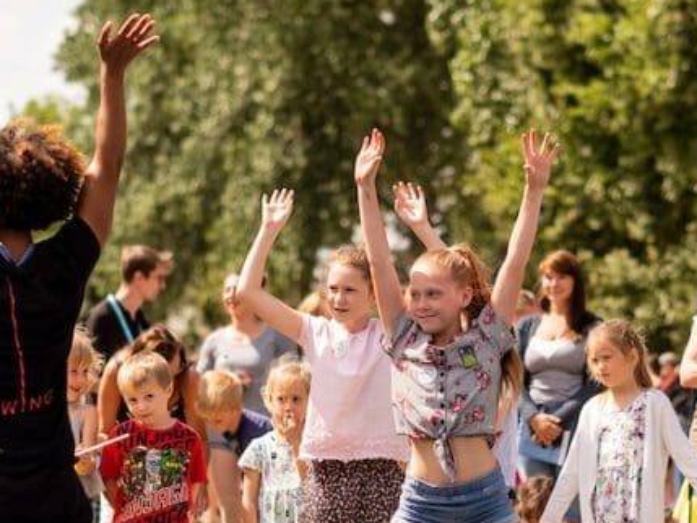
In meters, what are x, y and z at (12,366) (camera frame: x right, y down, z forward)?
(-1.04, 0.33, 6.51)

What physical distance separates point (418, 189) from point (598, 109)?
89.9ft

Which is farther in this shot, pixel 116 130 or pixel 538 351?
pixel 538 351

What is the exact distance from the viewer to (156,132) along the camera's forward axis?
45364 mm

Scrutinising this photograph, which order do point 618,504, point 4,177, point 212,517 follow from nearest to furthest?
1. point 4,177
2. point 618,504
3. point 212,517

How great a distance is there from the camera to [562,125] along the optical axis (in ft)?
118

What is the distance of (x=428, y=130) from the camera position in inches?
1734

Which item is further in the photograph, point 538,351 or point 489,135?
point 489,135

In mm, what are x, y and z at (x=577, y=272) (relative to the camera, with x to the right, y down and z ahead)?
(1252, 57, 11304)

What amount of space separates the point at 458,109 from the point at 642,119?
187 inches

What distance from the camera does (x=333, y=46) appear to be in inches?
1681

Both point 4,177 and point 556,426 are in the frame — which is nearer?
point 4,177

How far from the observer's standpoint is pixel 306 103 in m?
42.7

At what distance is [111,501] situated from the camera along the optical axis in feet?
32.2

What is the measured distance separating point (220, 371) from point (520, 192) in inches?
1021

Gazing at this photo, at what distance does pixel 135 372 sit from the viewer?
9.70 metres

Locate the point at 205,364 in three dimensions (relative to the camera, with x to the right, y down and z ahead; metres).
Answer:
(-0.96, 0.70, 14.02)

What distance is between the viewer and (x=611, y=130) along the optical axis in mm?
35338

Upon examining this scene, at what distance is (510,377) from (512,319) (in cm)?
32

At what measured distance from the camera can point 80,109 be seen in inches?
2149

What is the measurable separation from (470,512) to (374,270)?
94 centimetres

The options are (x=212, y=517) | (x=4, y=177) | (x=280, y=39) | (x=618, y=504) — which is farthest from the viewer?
(x=280, y=39)

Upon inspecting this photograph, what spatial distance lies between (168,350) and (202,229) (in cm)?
3547
